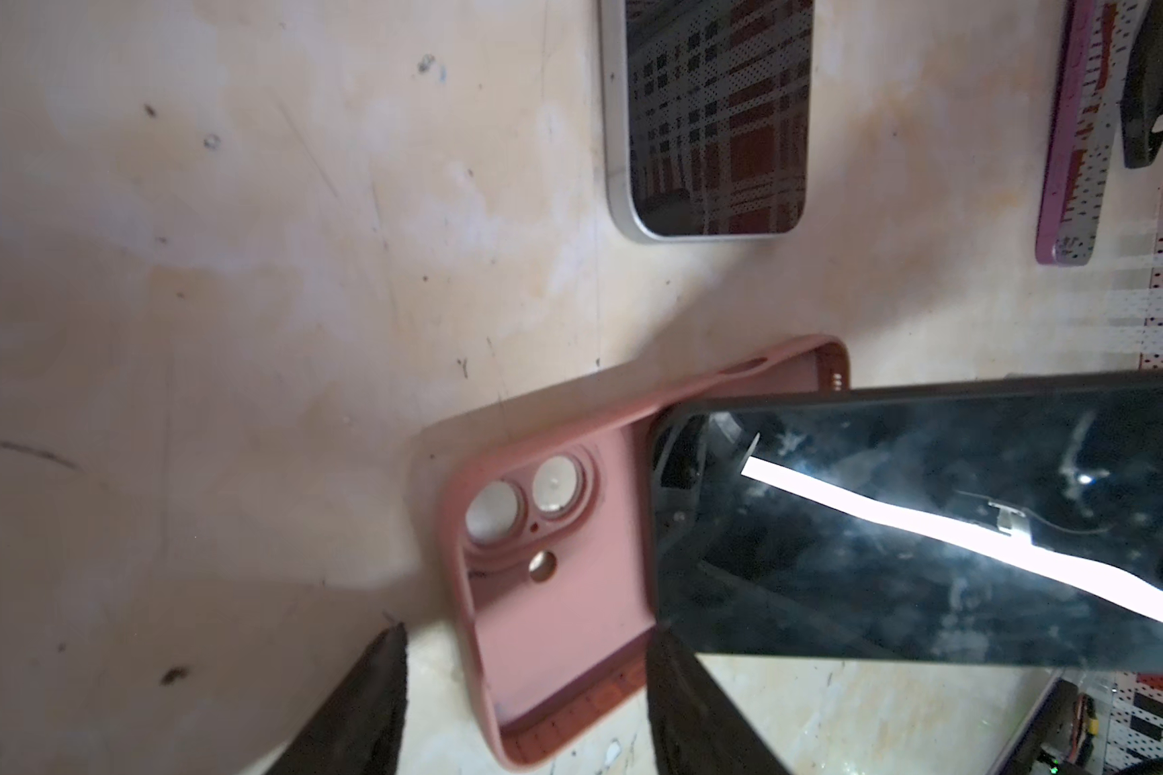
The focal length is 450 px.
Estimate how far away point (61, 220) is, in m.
0.067
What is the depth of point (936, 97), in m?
0.184
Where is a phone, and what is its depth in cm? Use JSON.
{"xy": [918, 522], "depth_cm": 11.1}
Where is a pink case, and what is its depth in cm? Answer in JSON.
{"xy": [555, 636], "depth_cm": 12.1}
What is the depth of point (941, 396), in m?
0.103
